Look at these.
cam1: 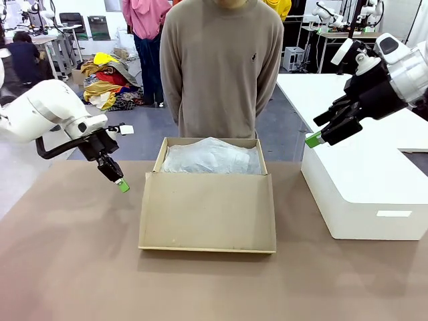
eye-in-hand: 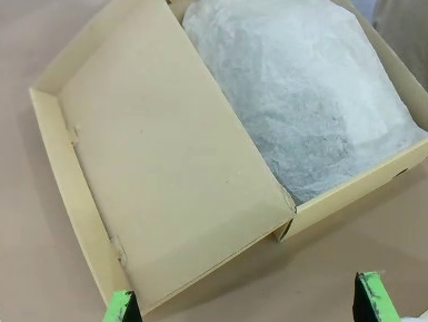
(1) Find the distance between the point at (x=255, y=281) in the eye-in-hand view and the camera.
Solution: roughly 44.8 cm
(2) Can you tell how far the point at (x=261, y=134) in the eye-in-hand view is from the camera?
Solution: roughly 48.4 cm
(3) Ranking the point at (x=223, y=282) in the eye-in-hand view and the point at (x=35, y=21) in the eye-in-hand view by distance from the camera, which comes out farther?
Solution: the point at (x=35, y=21) in the eye-in-hand view
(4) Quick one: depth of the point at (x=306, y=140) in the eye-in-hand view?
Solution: roughly 45.5 cm
